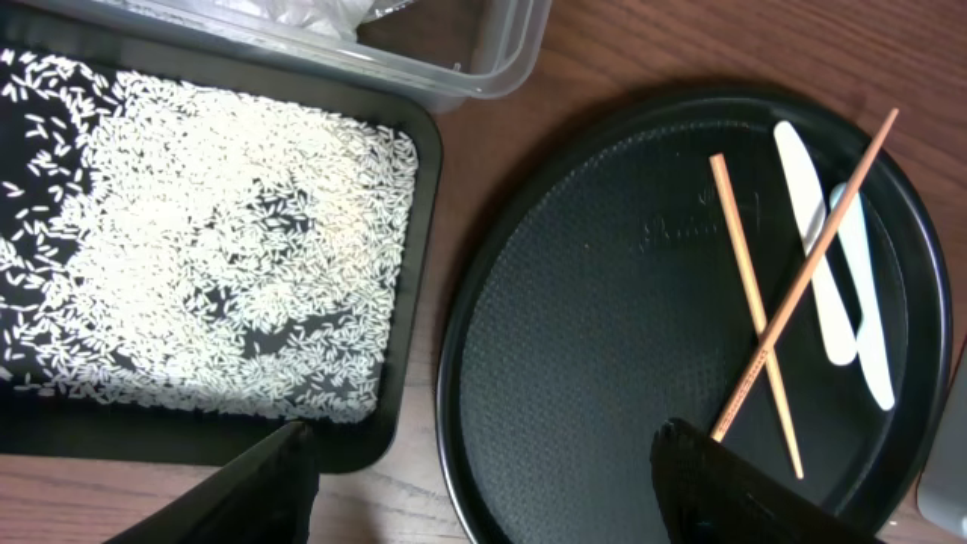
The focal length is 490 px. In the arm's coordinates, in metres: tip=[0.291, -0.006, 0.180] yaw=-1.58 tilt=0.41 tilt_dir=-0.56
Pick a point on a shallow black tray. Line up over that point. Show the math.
Shallow black tray: at (180, 431)
Going straight down, the gripper lands at: (413, 296)
Error right in the picture ≈ -0.121 m
Error up in the picture ≈ -0.067 m
Picture right, in the arm's axes = (cos(yaw), sin(yaw)) = (cos(-1.58), sin(-1.58)) = (-0.009, -1.000)
Picture up, in the arm's axes = (-sin(yaw), cos(yaw)) = (1.000, -0.009)
Move = error right * picture right + error up * picture up = -0.121 * (-0.009, -1.000) + (-0.067) * (1.000, -0.009) = (-0.066, 0.122) m
Goal = tip + move = (0.291, -0.006) + (-0.066, 0.122) = (0.225, 0.116) m
Distance to move = sqrt((-0.066)^2 + 0.122^2) = 0.139 m
Lined up before the move (within 0.02 m)? 0.139 >= 0.02, so no
